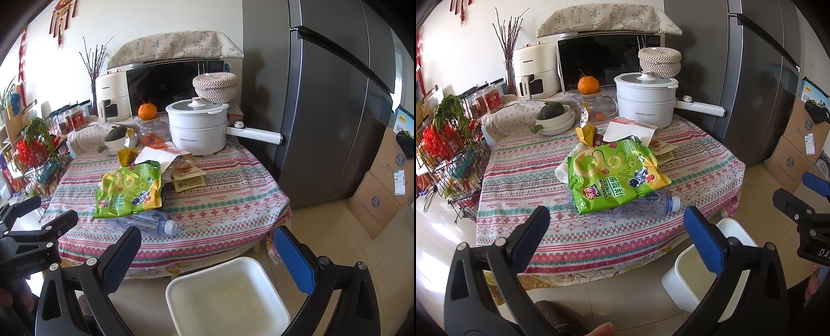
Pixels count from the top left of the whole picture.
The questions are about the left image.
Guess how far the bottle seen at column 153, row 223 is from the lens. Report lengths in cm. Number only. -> 32.8
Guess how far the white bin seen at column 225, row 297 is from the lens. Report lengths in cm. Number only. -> 38.8
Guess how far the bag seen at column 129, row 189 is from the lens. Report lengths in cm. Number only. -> 35.2
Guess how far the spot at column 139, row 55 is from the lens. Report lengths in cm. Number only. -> 46.8
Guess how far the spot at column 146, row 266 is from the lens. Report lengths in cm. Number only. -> 30.5
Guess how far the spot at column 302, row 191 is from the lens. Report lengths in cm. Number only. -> 65.7
